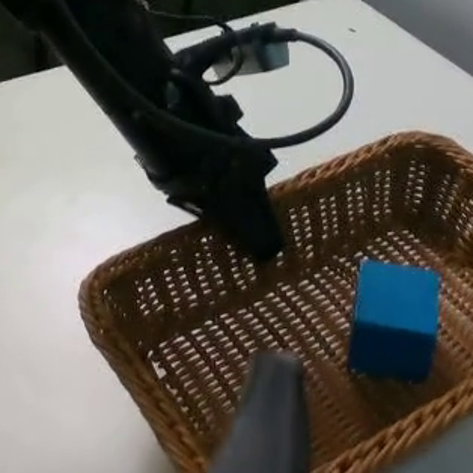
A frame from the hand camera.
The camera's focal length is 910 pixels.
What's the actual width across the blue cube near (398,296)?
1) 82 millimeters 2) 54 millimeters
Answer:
2
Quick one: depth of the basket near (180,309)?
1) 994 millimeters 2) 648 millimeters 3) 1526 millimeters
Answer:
2
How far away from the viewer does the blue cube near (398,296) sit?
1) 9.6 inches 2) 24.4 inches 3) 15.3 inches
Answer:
2
